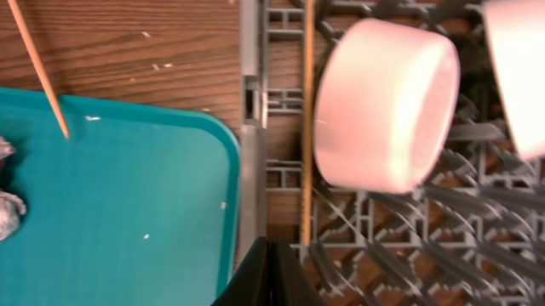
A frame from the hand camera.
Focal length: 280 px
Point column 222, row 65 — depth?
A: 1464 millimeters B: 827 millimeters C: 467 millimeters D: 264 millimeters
D: 264 millimeters
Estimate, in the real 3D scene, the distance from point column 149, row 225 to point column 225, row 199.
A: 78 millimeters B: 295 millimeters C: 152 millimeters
A: 78 millimeters
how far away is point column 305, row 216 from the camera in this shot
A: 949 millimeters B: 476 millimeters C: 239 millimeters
C: 239 millimeters
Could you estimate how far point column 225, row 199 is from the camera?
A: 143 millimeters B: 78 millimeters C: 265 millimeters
C: 265 millimeters
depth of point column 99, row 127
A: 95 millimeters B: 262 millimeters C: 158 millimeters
B: 262 millimeters
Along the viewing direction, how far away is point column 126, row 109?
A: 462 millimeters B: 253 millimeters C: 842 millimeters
B: 253 millimeters
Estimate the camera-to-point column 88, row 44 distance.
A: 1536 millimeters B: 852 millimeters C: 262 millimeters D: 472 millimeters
C: 262 millimeters
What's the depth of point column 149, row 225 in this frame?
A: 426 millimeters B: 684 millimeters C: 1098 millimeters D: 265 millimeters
D: 265 millimeters
